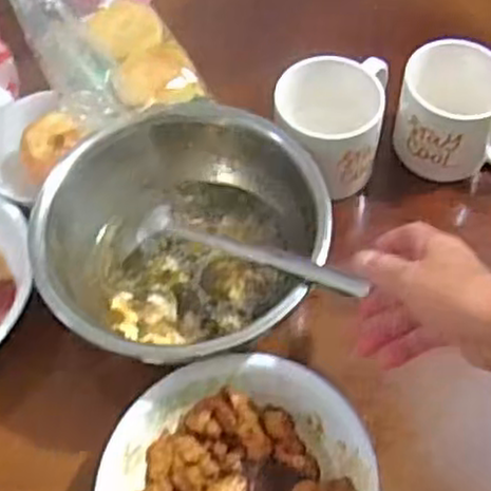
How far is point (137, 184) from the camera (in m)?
0.539
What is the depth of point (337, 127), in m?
0.624
